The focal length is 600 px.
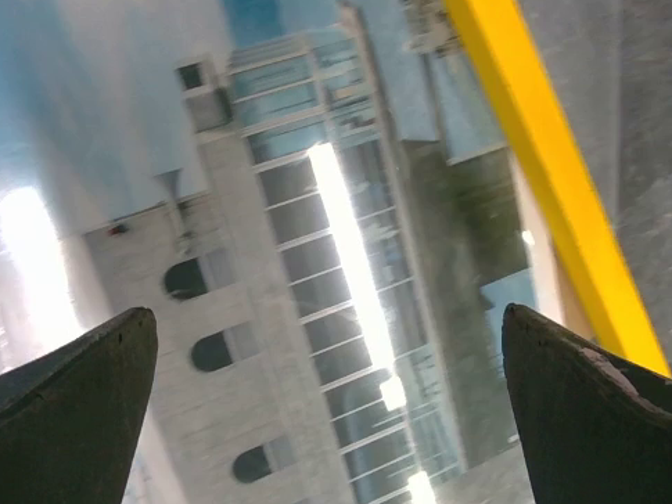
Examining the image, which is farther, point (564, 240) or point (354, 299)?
point (564, 240)

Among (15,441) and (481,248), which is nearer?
(15,441)

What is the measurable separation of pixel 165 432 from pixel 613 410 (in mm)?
216

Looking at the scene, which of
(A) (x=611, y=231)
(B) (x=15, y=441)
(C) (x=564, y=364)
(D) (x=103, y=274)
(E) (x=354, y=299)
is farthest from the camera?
(A) (x=611, y=231)

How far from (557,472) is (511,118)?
7.81 inches

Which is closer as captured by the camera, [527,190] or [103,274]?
[103,274]

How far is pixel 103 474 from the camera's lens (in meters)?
0.113

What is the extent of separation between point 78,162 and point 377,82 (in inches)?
5.09

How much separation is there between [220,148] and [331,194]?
53 mm

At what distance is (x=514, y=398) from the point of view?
137 mm

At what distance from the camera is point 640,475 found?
81mm

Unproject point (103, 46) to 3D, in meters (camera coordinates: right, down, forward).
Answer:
(-0.088, -0.078, 0.224)

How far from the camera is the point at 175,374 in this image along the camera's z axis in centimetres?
25.9

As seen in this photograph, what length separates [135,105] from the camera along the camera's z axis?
23.2 centimetres

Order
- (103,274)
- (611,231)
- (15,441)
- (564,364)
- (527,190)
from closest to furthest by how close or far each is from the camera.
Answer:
(15,441), (564,364), (103,274), (527,190), (611,231)

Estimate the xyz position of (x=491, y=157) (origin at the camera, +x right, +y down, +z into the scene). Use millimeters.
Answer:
(75, -46, 291)

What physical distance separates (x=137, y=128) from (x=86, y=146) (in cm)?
2.0

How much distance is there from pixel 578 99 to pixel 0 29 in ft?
0.862

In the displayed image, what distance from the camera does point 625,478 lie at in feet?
0.280

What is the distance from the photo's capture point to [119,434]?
0.121 m

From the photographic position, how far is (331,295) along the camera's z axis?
27.7cm

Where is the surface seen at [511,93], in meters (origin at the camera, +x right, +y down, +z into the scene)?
(0.079, -0.071, 0.266)

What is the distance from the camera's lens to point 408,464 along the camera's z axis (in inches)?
12.20
